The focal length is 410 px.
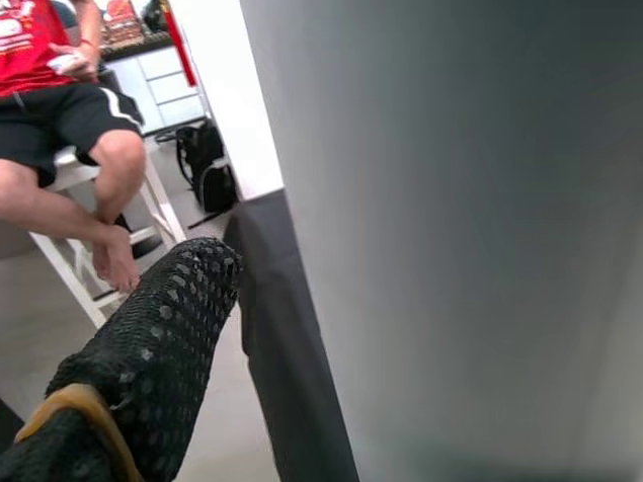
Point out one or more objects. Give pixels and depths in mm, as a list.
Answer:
- person (59, 98): 940 mm

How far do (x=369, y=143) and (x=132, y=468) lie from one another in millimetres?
60

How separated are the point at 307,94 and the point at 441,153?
2.5cm

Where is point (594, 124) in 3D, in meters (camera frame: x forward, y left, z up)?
(0.052, -0.035, 0.015)

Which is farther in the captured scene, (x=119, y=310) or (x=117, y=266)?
(x=117, y=266)

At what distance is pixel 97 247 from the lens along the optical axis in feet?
3.497

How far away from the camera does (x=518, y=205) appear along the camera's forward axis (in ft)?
0.135

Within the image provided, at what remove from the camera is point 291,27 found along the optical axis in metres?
0.065

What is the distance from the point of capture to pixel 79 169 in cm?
96.9

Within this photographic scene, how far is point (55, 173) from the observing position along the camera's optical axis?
921 millimetres

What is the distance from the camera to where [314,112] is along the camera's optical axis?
6.7 centimetres

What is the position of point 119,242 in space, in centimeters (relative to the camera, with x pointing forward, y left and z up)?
(107.0, 52.6, -0.4)

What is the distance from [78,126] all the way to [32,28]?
24.7 centimetres

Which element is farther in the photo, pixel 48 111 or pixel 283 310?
pixel 48 111

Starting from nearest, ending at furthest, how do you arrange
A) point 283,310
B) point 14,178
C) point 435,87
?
point 435,87, point 283,310, point 14,178

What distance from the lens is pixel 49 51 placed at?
3.120ft

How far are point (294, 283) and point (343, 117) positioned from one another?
264 mm

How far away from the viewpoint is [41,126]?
0.938m
